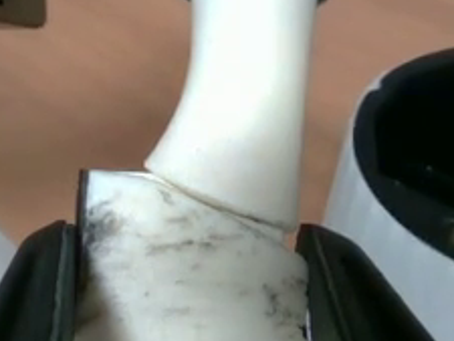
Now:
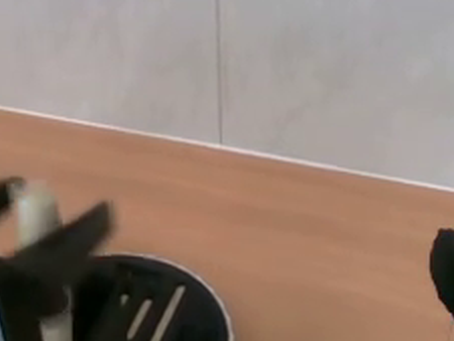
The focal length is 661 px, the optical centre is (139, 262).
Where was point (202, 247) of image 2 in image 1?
out of view
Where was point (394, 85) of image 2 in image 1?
out of view
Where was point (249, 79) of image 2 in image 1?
out of view
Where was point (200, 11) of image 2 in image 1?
out of view
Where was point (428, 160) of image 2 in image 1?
out of view
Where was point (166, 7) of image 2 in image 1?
out of view
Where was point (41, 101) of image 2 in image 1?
out of view
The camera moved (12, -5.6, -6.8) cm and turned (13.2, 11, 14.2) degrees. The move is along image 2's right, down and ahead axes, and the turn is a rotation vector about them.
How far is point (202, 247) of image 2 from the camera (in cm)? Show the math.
In image 1: out of view, so can't triangulate
Depth by eye: about 74.2 cm
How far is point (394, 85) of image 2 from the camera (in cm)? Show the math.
In image 1: out of view, so can't triangulate
Depth by eye: about 72.0 cm
